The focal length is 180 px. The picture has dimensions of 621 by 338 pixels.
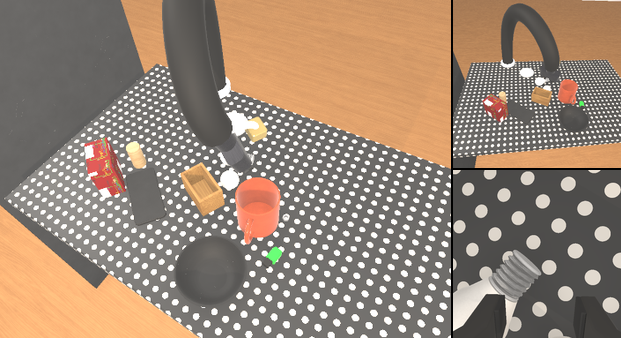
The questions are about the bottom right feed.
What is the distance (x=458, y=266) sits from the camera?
0.16 metres

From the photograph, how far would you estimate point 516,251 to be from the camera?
115 mm

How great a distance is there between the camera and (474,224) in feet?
0.52

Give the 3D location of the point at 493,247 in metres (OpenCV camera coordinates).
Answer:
(-0.037, -0.006, 0.153)

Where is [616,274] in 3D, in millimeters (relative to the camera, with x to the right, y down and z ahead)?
(60, 15, 134)

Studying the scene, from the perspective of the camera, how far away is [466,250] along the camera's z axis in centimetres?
15.7

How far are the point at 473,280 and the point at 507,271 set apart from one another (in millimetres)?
56

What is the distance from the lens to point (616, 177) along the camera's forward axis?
0.462 feet

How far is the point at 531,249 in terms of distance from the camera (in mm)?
147

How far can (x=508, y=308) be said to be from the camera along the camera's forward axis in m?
0.11

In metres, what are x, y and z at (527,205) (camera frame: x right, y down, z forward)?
(-0.008, -0.041, 0.151)

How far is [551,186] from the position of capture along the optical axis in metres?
0.15

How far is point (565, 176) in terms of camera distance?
0.15m
